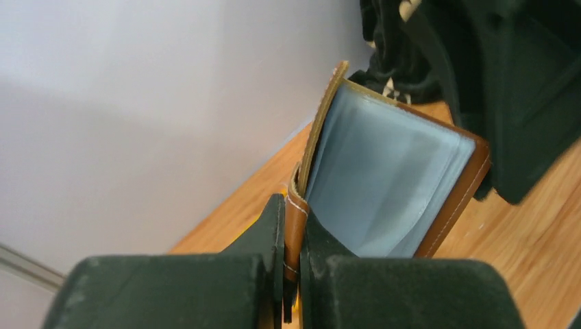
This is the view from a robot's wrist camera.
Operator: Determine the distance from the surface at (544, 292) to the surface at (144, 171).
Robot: 77.2 centimeters
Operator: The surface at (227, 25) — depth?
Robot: 71.4 centimeters
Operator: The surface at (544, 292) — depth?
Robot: 36.8 centimeters
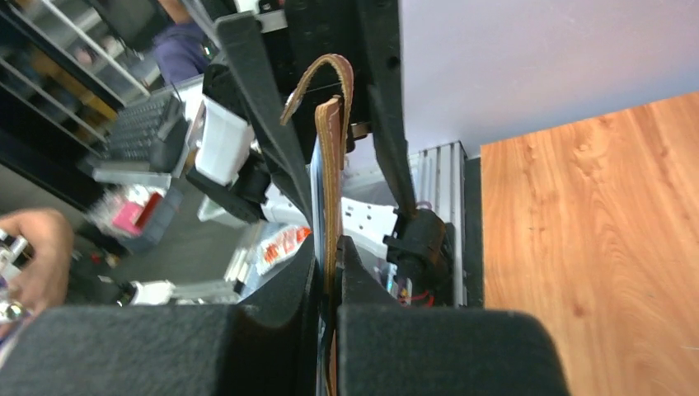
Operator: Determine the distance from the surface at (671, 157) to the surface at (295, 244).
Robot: 67.0 centimeters
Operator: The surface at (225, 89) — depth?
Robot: 32.3 centimeters
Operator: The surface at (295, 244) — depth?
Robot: 80.2 centimeters
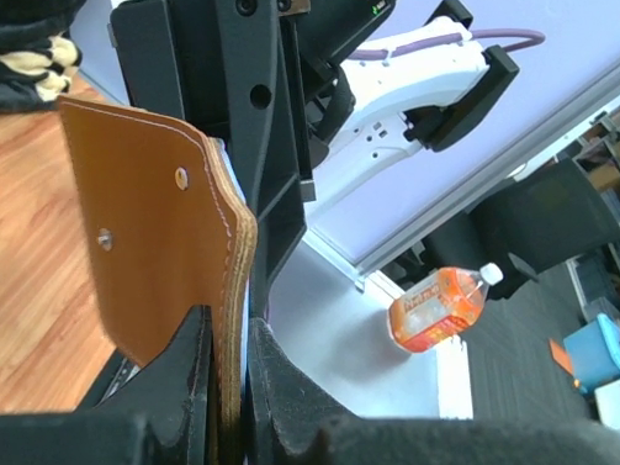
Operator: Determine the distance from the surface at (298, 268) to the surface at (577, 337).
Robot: 369.4 centimeters
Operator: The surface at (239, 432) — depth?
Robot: 10.8 centimeters
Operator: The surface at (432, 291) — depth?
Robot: 91.2 centimeters
